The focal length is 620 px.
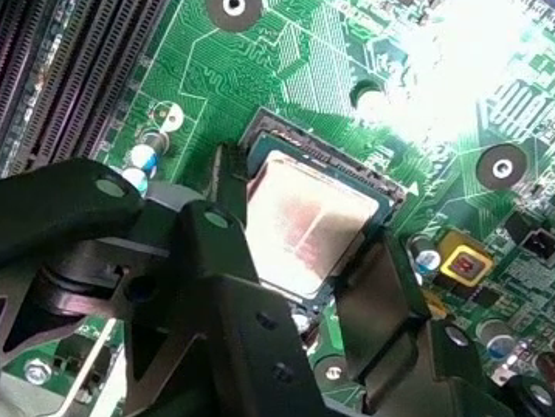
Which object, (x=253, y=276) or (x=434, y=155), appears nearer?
(x=253, y=276)

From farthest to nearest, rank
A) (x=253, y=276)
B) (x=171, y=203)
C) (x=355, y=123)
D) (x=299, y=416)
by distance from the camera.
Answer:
(x=355, y=123), (x=171, y=203), (x=253, y=276), (x=299, y=416)

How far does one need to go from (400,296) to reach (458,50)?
5.6cm

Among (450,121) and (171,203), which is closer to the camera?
(171,203)

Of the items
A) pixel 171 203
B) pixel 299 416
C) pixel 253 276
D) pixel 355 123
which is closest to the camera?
pixel 299 416

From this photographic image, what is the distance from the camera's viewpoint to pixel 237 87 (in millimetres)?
143

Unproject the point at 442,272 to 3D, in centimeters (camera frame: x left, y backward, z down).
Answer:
(-4.2, -15.8, 1.6)

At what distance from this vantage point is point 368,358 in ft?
0.432

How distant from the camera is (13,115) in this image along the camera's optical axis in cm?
14.1

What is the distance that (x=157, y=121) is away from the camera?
0.479 ft

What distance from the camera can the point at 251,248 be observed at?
15.3cm

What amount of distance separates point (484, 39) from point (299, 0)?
4.2cm

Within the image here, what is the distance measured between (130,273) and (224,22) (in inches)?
2.37

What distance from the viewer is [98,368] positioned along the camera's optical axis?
0.172m

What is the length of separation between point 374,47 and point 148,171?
58mm

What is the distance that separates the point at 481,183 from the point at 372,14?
0.050 meters

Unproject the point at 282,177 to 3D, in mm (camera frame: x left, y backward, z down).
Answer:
(-1, -149, -7)

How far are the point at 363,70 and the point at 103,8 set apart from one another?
0.191 ft

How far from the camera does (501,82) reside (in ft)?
0.474

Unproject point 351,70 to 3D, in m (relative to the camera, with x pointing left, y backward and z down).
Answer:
(-0.016, -0.142, -0.031)

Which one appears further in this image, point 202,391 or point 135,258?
point 135,258

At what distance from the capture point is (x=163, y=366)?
0.100 meters

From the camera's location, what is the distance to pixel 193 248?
0.105 meters
